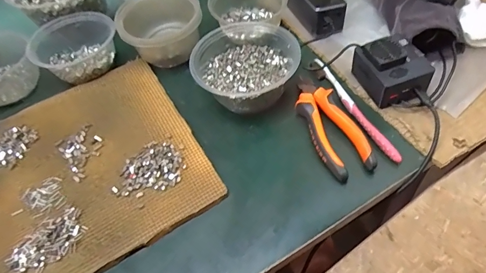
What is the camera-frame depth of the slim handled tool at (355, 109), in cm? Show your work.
Edges: (313, 60), (400, 163)
True size across the view: about 17.0 cm
Size in the image = sqrt((400 - 313)^2 + (163 - 60)^2) = 135 px
Focal length: about 360 px
Distance = focal length * true size / size in the image = 360 * 17.0 / 135 = 45.3 cm
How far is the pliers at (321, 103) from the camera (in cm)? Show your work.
Edges: (306, 78), (369, 172)
True size across the view: about 13.7 cm
Size in the image = sqrt((369 - 306)^2 + (172 - 78)^2) = 113 px
Distance = focal length * true size / size in the image = 360 * 13.7 / 113 = 43.6 cm
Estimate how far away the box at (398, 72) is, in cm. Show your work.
Edges: (370, 41), (413, 98)
True size across the view: about 9.2 cm
Size in the image = sqrt((413 - 370)^2 + (98 - 41)^2) = 71 px
Distance = focal length * true size / size in the image = 360 * 9.2 / 71 = 46.6 cm
